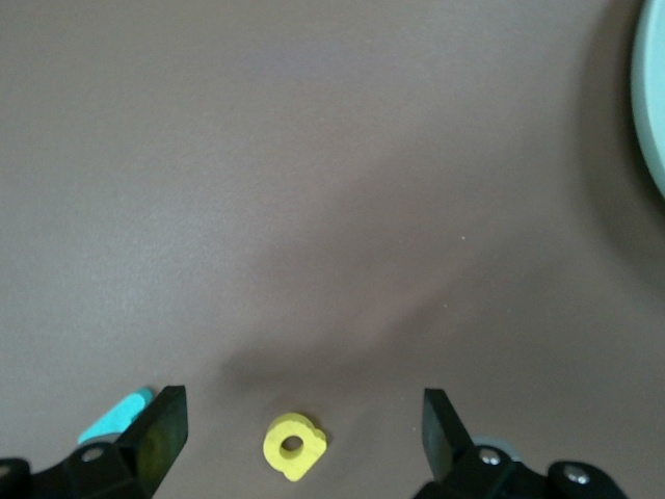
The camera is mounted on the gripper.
For the next grasp on the blue plate near (647, 77), shift left or shift right? Reply in plain English.
From what I can see, right.

Looking at this wrist-camera photo, should the end effector go up or down to be pointed right at the blue plate near (647, 77)? Reply in plain English.
Up, in the image.

If the hand keeps moving straight where it points, how far until the fingertips are level with the blue plate near (647, 77) in inches? Reply in plain English.
The blue plate near (647, 77): 0.8 inches.

